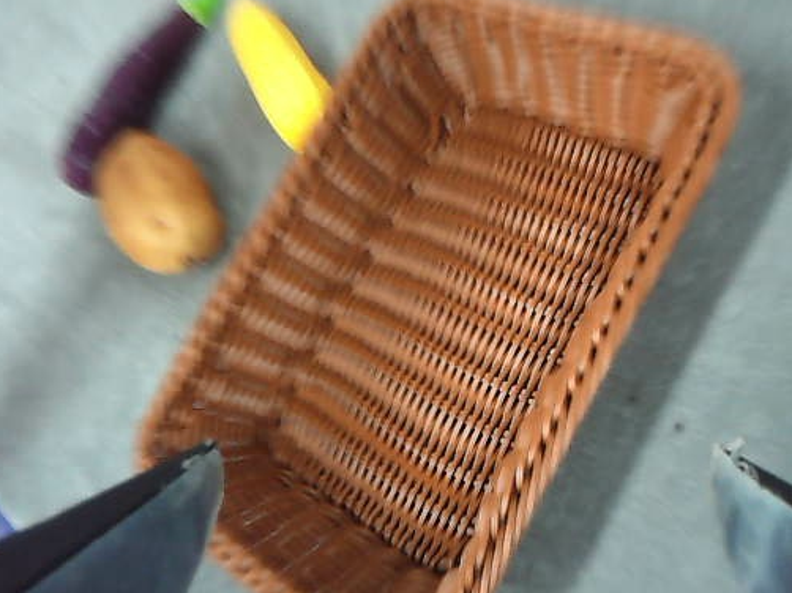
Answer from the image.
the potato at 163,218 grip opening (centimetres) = 6.0
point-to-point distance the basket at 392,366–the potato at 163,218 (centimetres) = 16.4
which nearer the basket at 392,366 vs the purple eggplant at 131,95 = basket
